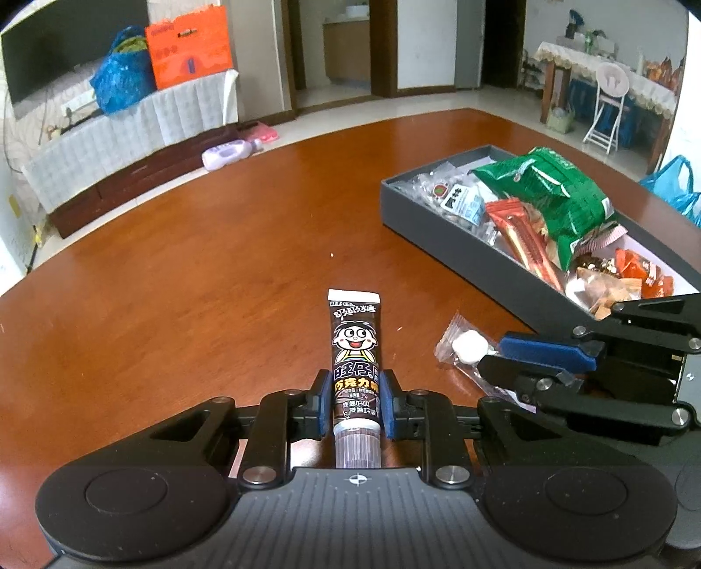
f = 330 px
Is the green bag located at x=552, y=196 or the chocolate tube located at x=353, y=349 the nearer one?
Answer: the chocolate tube
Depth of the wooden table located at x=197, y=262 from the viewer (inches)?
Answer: 11.1 in
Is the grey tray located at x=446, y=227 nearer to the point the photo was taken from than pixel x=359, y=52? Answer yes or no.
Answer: yes
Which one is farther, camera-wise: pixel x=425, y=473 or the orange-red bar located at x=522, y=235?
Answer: the orange-red bar located at x=522, y=235
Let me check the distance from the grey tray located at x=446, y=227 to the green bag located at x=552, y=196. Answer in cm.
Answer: 10.2 cm
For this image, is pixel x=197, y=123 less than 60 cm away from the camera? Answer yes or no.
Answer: no
